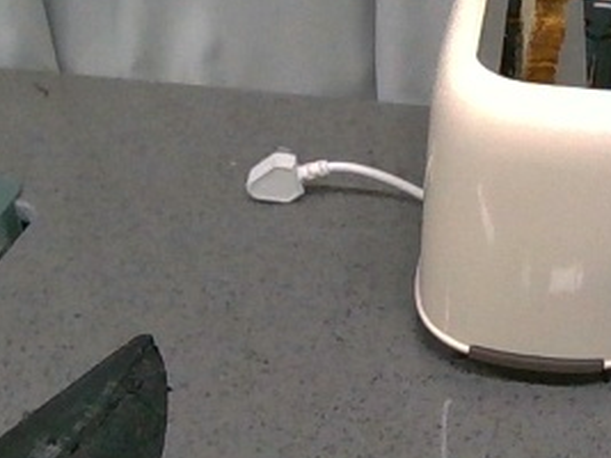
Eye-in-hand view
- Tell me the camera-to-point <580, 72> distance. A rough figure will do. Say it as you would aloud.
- Forty-two centimetres.
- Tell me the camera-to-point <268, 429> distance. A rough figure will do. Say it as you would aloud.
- Forty-six centimetres.
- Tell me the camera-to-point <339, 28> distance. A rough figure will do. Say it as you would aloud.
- Seventy-two centimetres.
